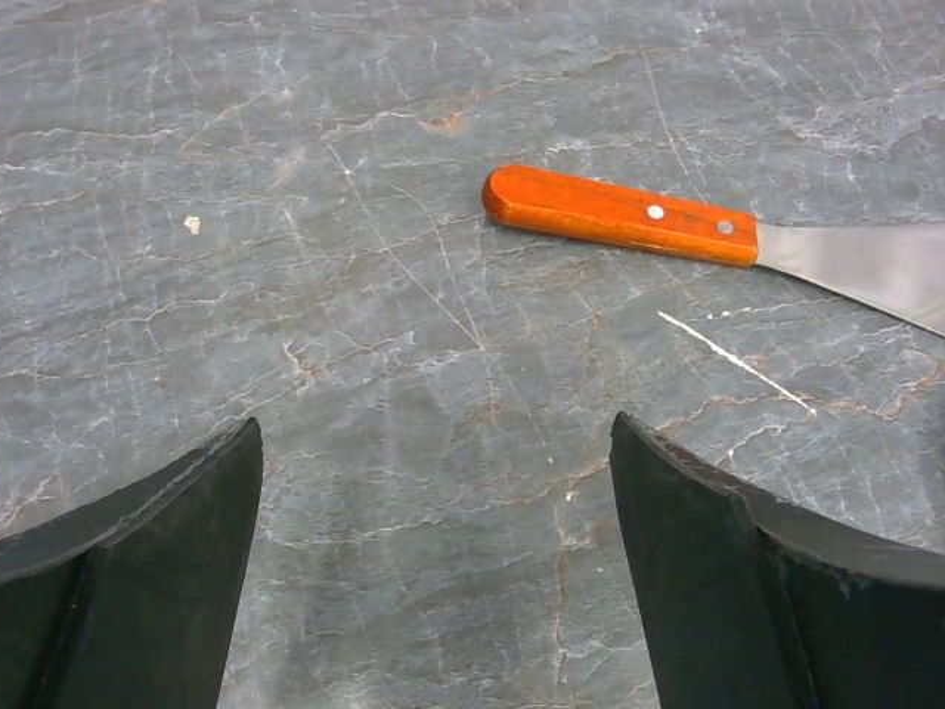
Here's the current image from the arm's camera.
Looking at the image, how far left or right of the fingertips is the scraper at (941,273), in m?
0.214 meters to the right
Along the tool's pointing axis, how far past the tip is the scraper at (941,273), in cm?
11.9 centimeters
